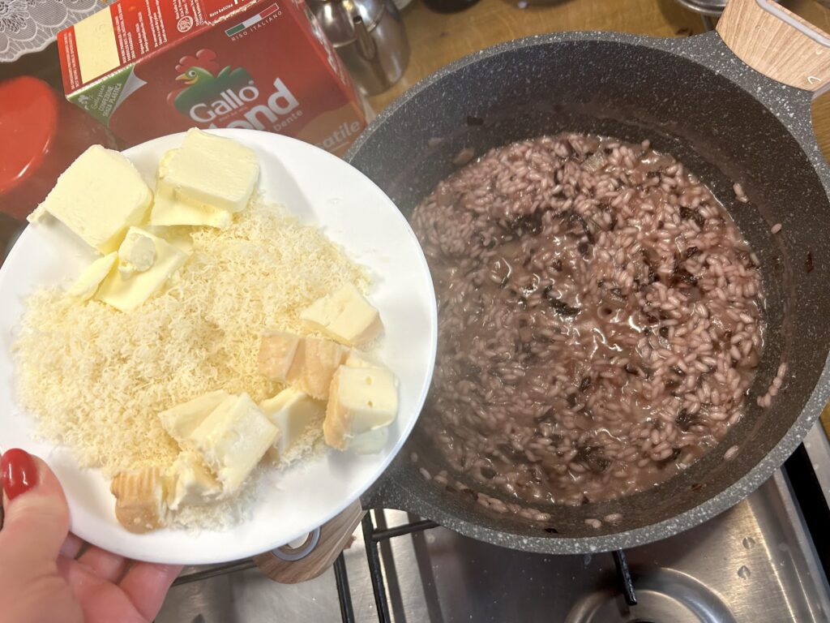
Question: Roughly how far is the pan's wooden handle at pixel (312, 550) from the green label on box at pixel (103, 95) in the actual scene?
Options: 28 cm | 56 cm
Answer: 28 cm

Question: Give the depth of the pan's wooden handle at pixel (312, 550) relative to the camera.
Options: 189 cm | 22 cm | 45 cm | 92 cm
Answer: 45 cm

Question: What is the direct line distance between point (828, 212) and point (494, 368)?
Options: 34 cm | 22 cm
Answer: 22 cm

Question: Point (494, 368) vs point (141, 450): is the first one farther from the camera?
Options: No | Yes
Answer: Yes

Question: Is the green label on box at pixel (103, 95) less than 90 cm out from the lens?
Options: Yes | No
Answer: Yes

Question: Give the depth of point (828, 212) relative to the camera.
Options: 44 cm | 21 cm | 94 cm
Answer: 44 cm

